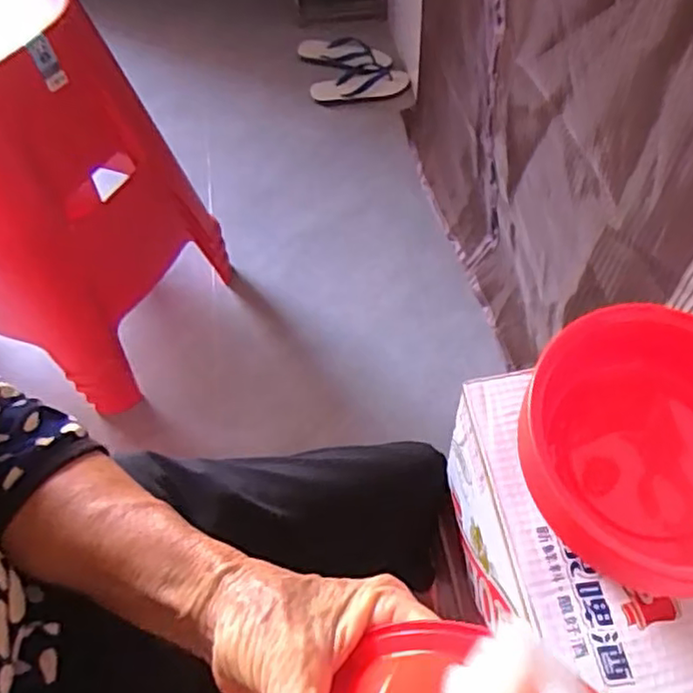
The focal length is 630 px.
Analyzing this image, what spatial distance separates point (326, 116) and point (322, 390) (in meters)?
0.784

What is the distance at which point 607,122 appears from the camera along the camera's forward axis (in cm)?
58.2

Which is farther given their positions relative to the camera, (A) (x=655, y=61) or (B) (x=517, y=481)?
(A) (x=655, y=61)

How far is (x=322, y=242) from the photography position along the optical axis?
4.436 ft

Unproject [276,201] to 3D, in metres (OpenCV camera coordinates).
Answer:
(-0.153, -0.340, 1.462)

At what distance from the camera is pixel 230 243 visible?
1412 mm

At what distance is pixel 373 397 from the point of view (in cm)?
118.1

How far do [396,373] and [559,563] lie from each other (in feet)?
2.522

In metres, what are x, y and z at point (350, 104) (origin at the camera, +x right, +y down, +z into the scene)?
(0.015, -0.641, 1.614)

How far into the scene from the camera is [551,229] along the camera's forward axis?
823 mm

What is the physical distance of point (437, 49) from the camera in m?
1.348

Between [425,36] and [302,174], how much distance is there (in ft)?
1.431

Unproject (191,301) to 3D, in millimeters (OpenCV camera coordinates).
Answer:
(-289, -95, 1284)

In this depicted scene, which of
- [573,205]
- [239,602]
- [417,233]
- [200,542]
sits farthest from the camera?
[417,233]

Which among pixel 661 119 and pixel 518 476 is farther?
pixel 661 119

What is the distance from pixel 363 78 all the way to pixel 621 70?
1.182 metres

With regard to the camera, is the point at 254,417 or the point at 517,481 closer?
the point at 517,481

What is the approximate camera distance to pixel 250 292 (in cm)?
128.8

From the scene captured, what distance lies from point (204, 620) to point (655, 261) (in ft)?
1.559

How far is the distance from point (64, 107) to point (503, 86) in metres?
0.572

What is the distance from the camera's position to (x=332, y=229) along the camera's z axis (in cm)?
136.4

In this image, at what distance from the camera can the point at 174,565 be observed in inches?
12.55

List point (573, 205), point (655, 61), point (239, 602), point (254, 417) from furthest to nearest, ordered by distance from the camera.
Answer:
point (254, 417), point (573, 205), point (655, 61), point (239, 602)
